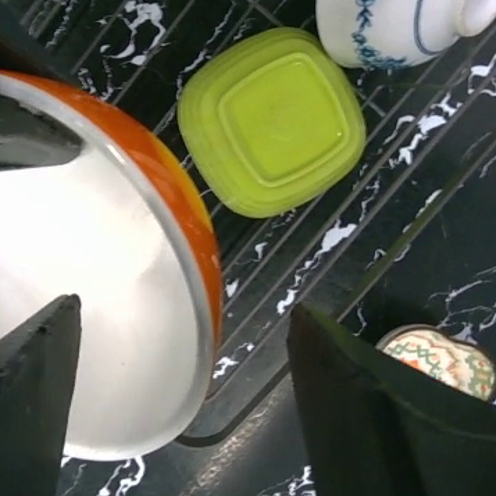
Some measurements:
width across the lime green bowl ... 9.5 centimetres
the lime green bowl z-depth ... 29.0 centimetres
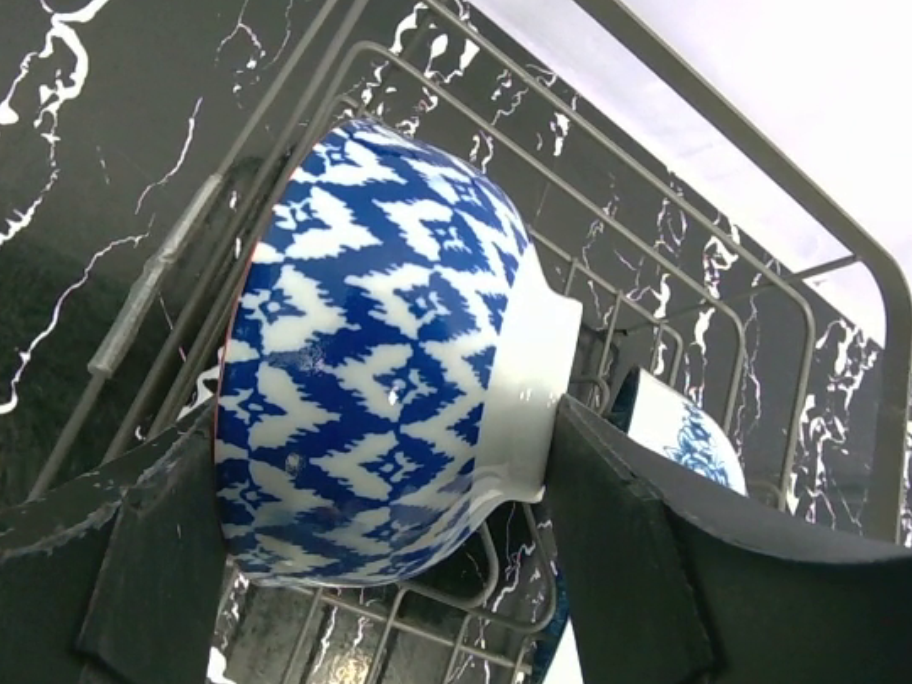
width across the blue-patterned bowl at pixel (399, 357) ... 6.6 centimetres
the blue-patterned bowl at pixel (399, 357) z-depth ... 11.7 centimetres
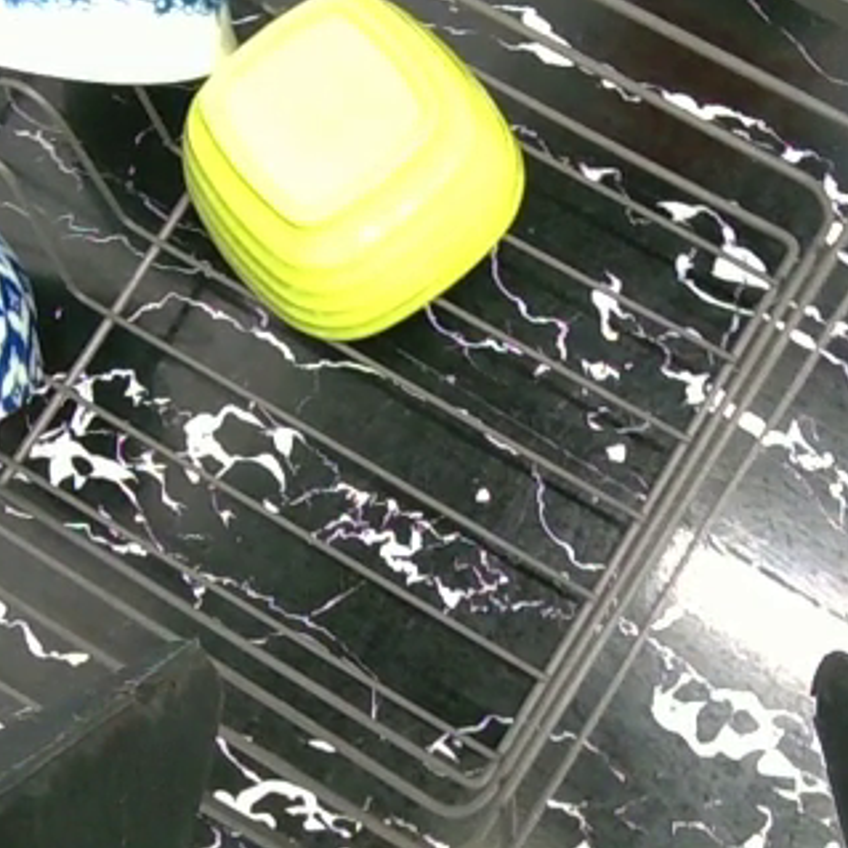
the lime green bowl at pixel (354, 166) z-depth ... 30.6 centimetres
